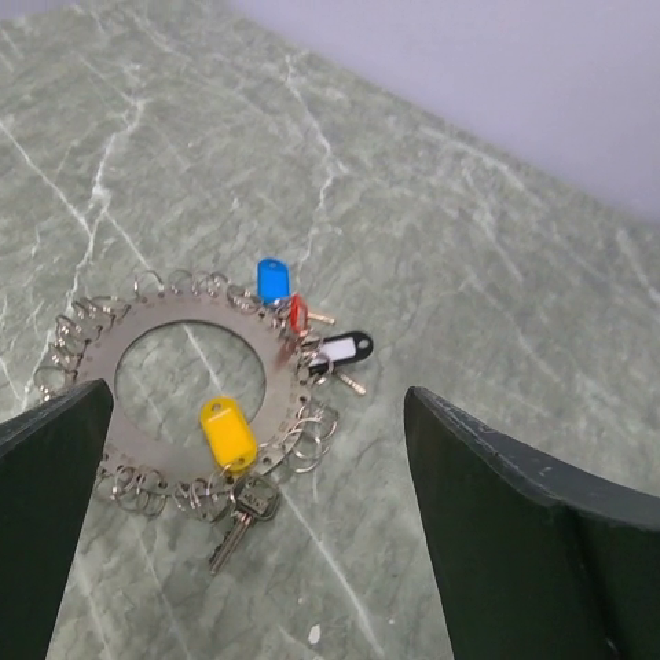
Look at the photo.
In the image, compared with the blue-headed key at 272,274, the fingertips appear lower.
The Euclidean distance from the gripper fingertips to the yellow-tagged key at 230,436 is 14 cm.
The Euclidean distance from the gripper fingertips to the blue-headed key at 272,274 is 24 cm.
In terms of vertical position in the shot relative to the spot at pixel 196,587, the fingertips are further up.
